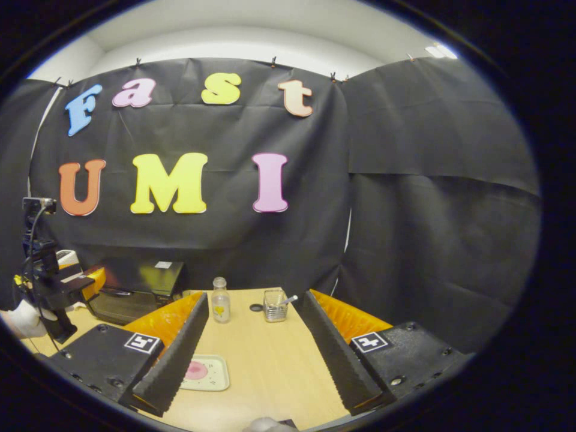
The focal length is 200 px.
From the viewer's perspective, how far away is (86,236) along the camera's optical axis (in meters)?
0.456

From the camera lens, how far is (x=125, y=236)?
60.2cm

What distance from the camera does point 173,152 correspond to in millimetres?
681

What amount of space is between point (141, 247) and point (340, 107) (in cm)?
134.0

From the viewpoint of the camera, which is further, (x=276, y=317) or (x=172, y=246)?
(x=172, y=246)

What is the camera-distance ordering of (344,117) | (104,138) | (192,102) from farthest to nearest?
(344,117)
(192,102)
(104,138)

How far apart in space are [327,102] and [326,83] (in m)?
0.206

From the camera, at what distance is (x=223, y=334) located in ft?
1.460

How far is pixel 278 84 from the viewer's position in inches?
32.43

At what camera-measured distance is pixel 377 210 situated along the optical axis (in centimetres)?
82.0

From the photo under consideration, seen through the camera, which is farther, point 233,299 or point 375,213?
point 375,213

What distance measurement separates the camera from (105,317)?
30.7 cm

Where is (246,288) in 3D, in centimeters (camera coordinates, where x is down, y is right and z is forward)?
(38.8, -18.4, 82.4)

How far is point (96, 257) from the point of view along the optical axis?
48.7 cm

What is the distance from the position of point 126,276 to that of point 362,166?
1.097 meters

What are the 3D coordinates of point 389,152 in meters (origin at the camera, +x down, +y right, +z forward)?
(-0.321, 0.471, 0.739)

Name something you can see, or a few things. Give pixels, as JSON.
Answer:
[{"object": "small tray", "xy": [216, 375]}]

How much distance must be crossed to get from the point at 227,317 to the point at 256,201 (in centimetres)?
53.1
